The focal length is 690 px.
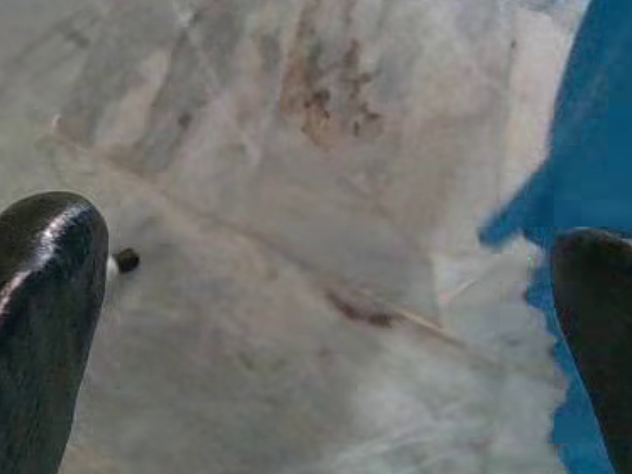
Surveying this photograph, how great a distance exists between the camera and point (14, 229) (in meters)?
0.08

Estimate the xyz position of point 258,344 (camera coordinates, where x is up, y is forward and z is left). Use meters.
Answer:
(-0.123, 0.795, 0.067)

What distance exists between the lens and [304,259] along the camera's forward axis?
2.748 ft

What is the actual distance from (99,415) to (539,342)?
49.5 cm

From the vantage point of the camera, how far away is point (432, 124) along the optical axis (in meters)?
0.91

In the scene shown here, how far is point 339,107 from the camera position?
93.4cm

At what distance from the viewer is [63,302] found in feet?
0.26

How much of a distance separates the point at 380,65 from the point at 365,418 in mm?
488

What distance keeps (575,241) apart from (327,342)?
0.70 m

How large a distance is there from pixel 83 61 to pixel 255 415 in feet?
1.96

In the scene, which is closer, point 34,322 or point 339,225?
point 34,322

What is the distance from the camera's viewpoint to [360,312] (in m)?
0.80

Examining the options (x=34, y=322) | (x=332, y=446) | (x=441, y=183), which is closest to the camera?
(x=34, y=322)

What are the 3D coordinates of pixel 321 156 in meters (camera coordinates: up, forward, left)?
(0.106, 0.901, -0.006)

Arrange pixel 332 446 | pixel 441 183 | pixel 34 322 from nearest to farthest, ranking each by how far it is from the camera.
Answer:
pixel 34 322, pixel 332 446, pixel 441 183

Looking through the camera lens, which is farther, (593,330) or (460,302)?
(460,302)

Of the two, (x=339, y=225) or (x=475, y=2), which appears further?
(x=475, y=2)

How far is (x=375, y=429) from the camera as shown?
0.74 meters

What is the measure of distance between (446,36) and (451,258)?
34.9 cm

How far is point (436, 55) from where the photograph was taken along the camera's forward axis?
3.161ft

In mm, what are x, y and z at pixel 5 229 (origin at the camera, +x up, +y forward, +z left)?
(1, 84, 39)

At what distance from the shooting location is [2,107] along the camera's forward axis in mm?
985
